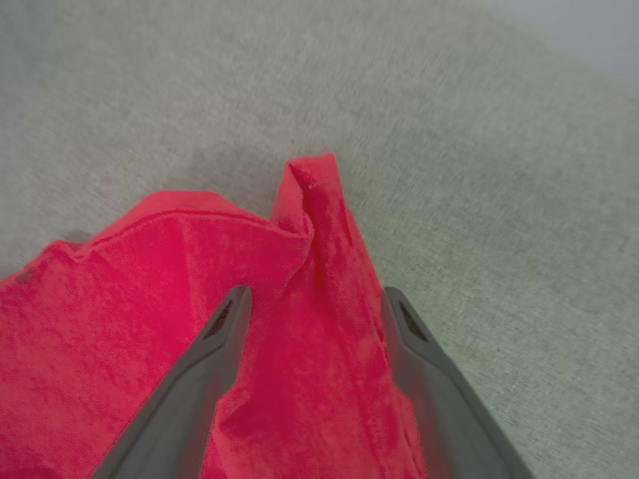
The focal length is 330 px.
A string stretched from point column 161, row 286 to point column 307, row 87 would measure 11.7 cm.
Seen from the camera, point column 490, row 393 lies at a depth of 15.4 cm.
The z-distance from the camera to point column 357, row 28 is 16.3 cm.
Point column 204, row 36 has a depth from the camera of 15.9 cm.
